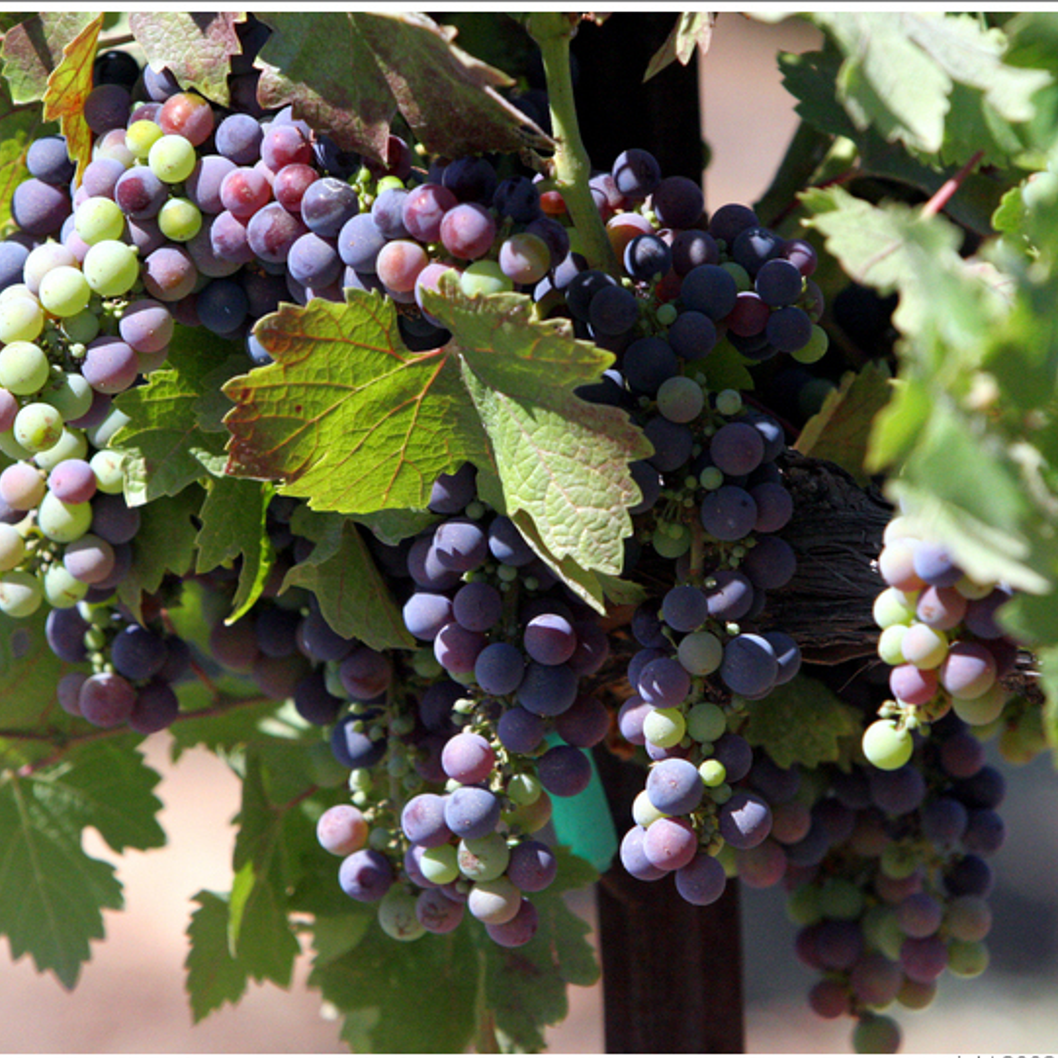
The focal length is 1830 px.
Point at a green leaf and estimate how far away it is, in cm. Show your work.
Pixel: (440, 417)
Edge pixels: (229, 382), (640, 456)
Size in pixels = sqrt((640 - 229)**2 + (456 - 382)**2) = 418 px
Actual size ~ 9.8 cm
Distance from the camera = focal length * actual size / size in pixels = 1830 * 9.8 / 418 = 42.9 cm
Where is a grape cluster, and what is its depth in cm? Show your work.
Pixel: (935, 644)
Edge pixels: (908, 759), (935, 542)
Size in pixels = sqrt((935 - 908)**2 + (759 - 542)**2) = 219 px
Actual size ~ 4.9 cm
Distance from the camera = focal length * actual size / size in pixels = 1830 * 4.9 / 219 = 40.9 cm
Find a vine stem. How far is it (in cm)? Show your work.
Pixel: (570, 137)
Edge pixels: (544, 12), (597, 268)
Size in pixels = sqrt((597 - 544)**2 + (268 - 12)**2) = 261 px
Actual size ~ 6.3 cm
Distance from the camera = focal length * actual size / size in pixels = 1830 * 6.3 / 261 = 44.2 cm
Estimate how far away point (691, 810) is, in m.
0.436
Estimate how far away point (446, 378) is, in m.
0.437
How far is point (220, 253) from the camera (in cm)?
45.5
